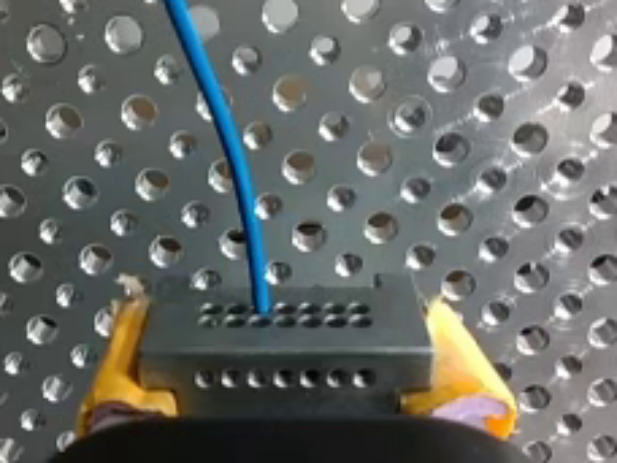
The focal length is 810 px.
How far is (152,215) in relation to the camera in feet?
0.728

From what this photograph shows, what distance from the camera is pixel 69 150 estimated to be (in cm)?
21.4

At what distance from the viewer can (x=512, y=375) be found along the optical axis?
24.4 cm

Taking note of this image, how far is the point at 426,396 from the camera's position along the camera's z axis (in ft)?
0.383

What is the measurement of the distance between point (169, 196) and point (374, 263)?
0.198ft

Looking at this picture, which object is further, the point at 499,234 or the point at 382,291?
the point at 499,234

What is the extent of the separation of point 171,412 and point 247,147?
0.111m

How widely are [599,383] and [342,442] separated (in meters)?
0.189

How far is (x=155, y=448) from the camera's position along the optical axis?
0.082 m

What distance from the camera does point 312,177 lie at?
0.219 m

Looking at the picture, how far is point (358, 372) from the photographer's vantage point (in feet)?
0.387

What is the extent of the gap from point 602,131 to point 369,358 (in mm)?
131

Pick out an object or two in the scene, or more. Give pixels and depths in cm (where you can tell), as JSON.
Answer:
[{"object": "blue cable", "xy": [217, 104]}, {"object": "dark grey connector", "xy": [285, 345], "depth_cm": 11.6}]

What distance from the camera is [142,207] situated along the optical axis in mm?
221

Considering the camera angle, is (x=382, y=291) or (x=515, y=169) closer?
(x=382, y=291)

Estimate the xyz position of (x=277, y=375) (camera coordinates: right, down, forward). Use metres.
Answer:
(-0.004, 0.021, 0.117)

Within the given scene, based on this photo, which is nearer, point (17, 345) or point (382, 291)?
point (382, 291)

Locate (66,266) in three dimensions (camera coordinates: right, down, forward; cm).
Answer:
(-6.8, 1.0, 22.7)
